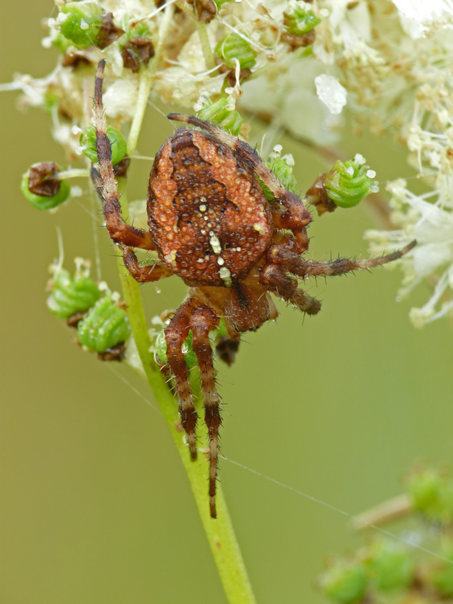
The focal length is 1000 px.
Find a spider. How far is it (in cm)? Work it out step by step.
Position in the image: (214, 248)
Opposite edges: (103, 60), (214, 517)
Size in the image = √((214 − 103)² + (517 − 60)²) = 470 px
Real size ≈ 2.8 cm
Distance from the camera = focal length × real size / size in the image = 1000 × 2.8 / 470 = 6.0 cm
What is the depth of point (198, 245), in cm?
5.9
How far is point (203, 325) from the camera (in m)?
0.061
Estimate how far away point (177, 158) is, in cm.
5.8
